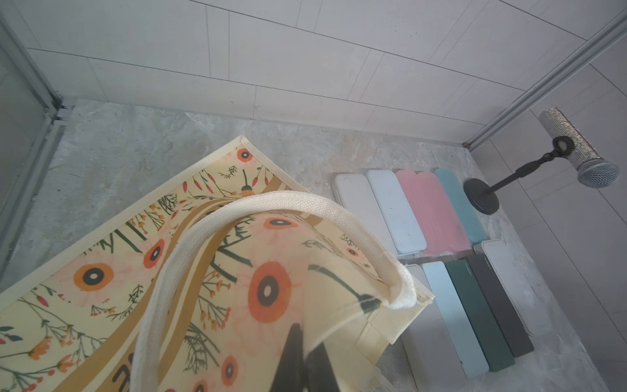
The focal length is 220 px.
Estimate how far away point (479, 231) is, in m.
0.592
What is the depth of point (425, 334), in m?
0.419
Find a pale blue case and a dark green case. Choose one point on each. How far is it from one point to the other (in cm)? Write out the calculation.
Pale blue case: at (410, 242), depth ≈ 47.8 cm
Dark green case: at (493, 343), depth ≈ 43.8 cm
Difference in the image plane ≈ 23.6 cm
Depth difference = 47.8 - 43.8 = 4.0 cm
Straight-line distance = √(difference in the image plane² + depth difference²) = √(23.6² + 4.0²) = 23.9 cm
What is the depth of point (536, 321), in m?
0.517
